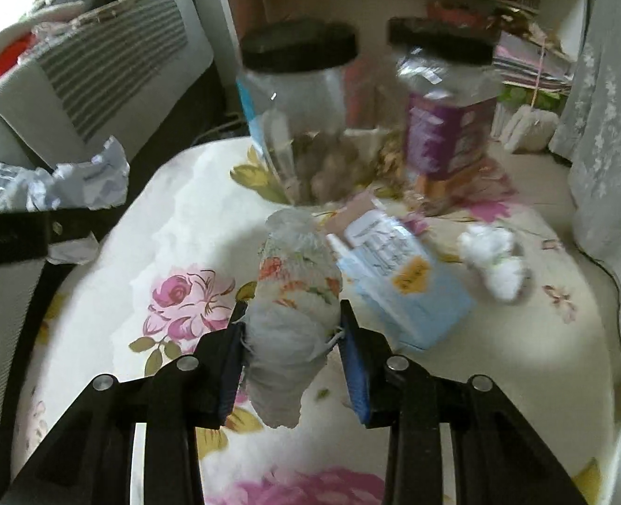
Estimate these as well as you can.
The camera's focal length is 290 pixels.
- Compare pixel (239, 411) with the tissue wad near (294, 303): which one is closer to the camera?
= tissue wad near (294, 303)
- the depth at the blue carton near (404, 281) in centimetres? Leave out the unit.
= 19.5
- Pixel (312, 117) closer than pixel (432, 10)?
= Yes.
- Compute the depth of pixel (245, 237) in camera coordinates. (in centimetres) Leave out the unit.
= 26.8
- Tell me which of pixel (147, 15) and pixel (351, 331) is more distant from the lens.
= pixel (147, 15)
